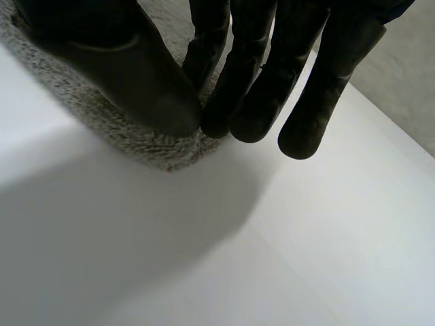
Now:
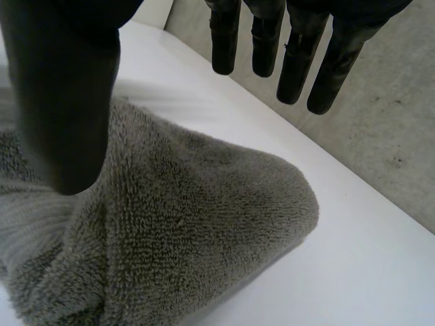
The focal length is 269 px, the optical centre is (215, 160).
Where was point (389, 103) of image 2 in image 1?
out of view
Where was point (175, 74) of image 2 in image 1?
out of view
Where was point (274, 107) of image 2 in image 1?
out of view
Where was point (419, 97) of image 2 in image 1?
out of view
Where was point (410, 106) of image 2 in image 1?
out of view
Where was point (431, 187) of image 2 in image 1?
[384, 61]
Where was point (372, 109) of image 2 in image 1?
out of view
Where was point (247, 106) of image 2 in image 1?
out of view
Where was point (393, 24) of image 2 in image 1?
out of view
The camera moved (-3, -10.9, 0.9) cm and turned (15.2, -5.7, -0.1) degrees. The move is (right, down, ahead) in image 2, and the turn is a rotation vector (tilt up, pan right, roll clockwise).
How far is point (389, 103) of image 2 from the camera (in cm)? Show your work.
In image 1: out of view, so can't triangulate
Depth ≈ 54.3 cm
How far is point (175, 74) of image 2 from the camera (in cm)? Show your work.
In image 1: out of view, so can't triangulate
Depth ≈ 57.5 cm
